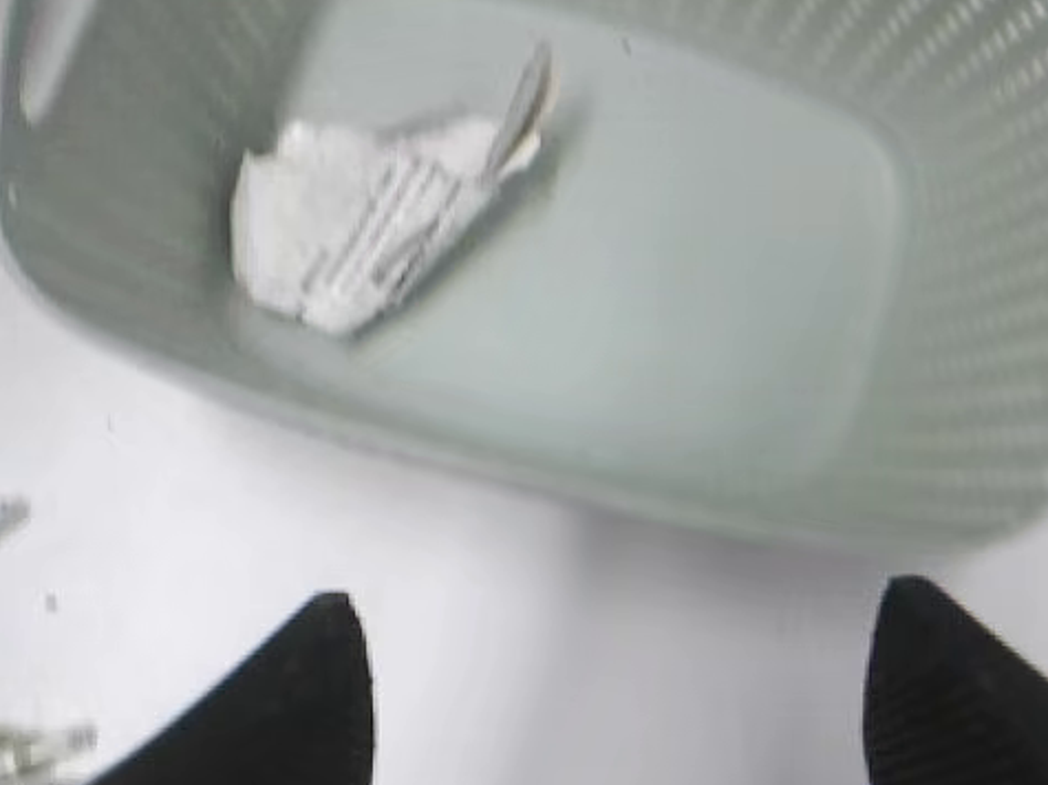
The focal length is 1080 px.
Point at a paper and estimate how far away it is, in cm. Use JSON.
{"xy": [376, 199], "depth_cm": 26.7}
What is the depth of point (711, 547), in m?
0.285
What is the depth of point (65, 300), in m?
0.184
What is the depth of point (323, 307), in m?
0.260
